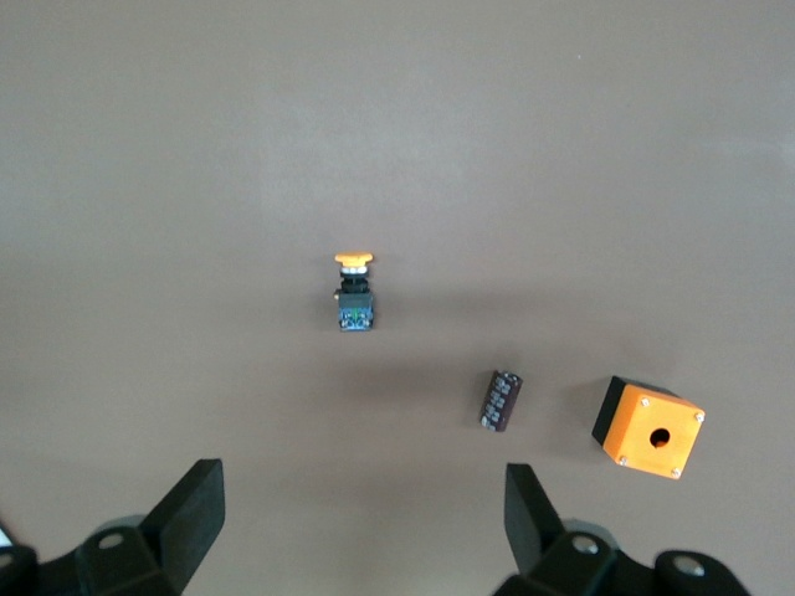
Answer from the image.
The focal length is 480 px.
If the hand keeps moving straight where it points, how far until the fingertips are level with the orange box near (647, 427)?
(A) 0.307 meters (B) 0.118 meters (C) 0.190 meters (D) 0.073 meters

A

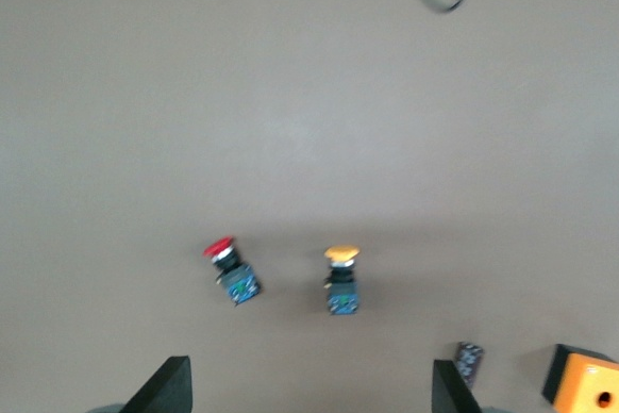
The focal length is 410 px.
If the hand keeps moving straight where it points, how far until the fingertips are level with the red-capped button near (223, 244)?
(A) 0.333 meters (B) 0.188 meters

A

